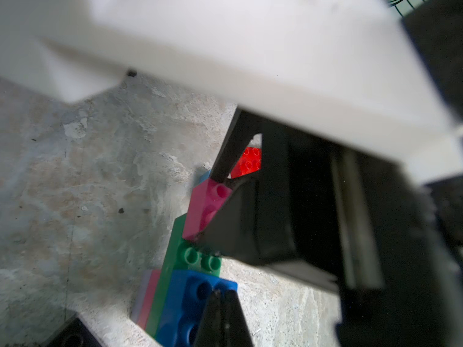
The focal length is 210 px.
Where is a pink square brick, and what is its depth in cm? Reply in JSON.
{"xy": [209, 195], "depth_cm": 11.3}
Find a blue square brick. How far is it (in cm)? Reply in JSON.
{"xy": [193, 285], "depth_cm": 9.9}
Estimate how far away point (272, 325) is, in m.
0.206
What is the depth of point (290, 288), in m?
0.233
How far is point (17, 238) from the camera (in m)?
0.127
